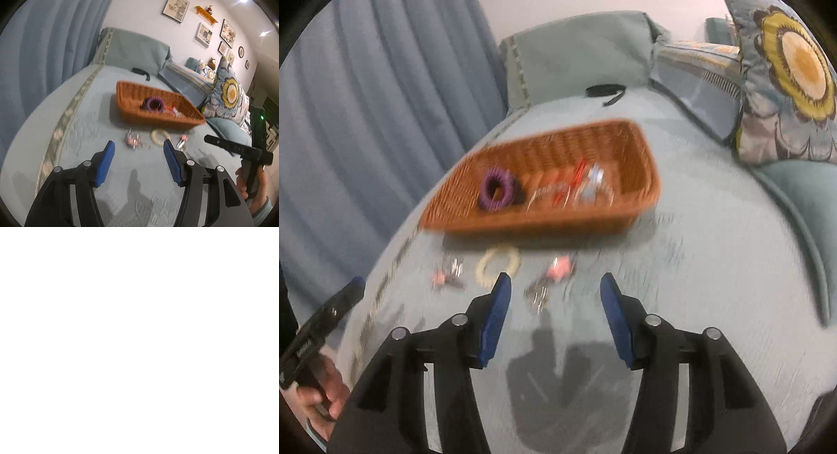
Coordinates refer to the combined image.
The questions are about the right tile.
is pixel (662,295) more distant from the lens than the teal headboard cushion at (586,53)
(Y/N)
N.

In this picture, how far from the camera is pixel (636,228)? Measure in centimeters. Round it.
22

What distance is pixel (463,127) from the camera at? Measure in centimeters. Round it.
76

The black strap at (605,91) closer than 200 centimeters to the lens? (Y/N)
Y.

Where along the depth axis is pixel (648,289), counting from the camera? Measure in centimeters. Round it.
17

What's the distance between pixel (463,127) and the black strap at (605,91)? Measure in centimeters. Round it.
62

